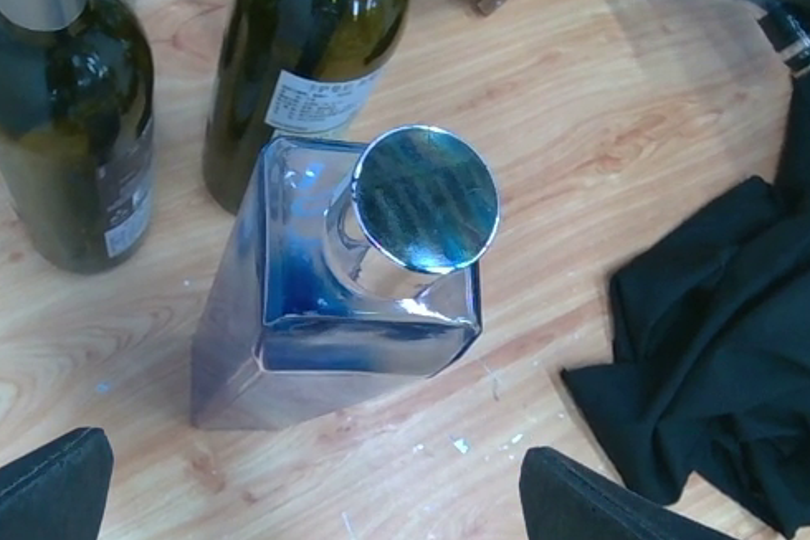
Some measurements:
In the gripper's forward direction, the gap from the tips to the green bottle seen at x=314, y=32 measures 7.8 in.
